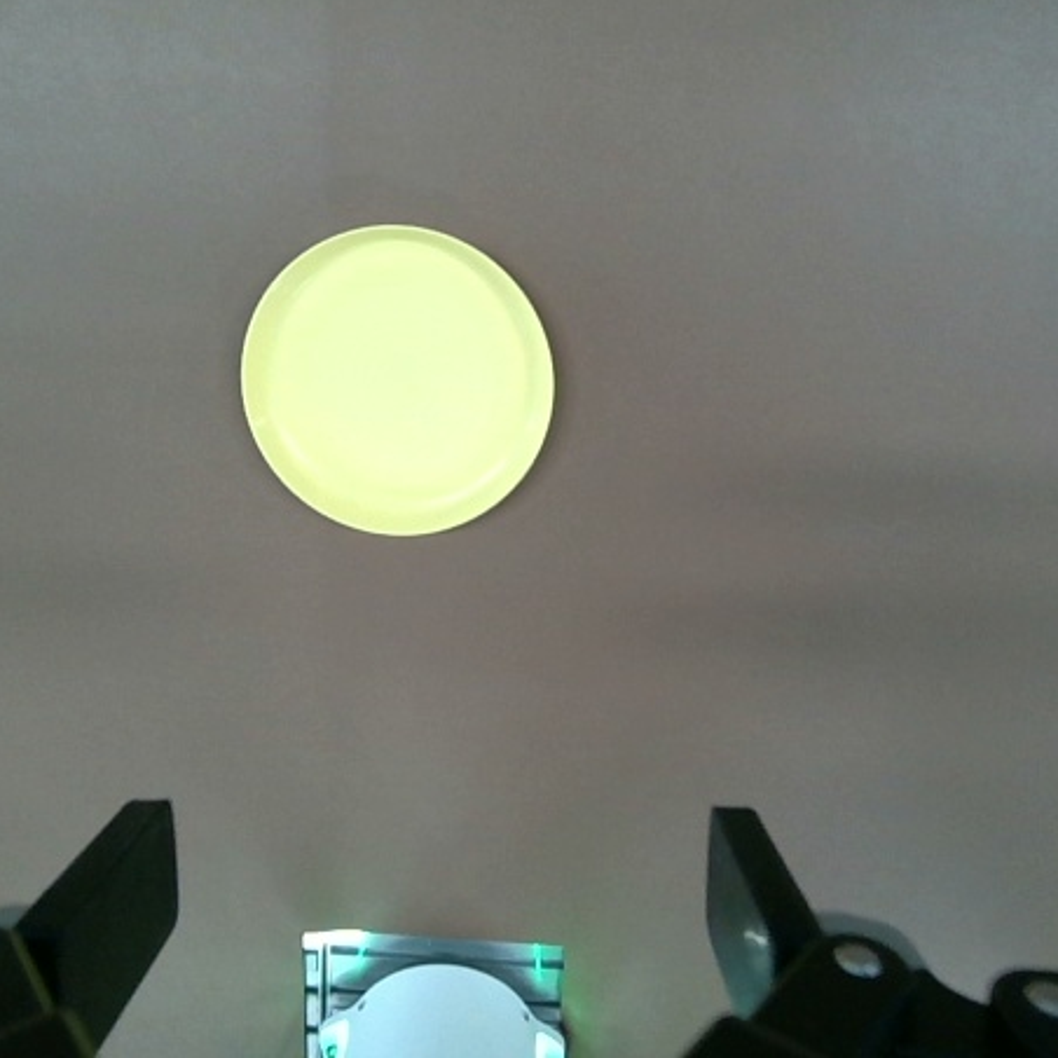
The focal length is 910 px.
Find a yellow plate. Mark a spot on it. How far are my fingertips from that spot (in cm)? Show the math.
Where the fingertips would meet: at (451, 829), depth ≈ 16.4 cm
Yellow plate: at (394, 361), depth ≈ 54.7 cm
Forward = object depth − fingertip depth = 54.7 − 16.4 = 38.3 cm
Right of the fingertips ≈ -6.0 cm
Down from the fingertips ≈ -14.3 cm
Total distance = √(forward² + right² + down²) = √(38.3² + (-6.0)² + (-14.3)²) = 41.3 cm
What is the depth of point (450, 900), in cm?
66.4
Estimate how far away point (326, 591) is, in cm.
59.4
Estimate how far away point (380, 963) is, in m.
0.686
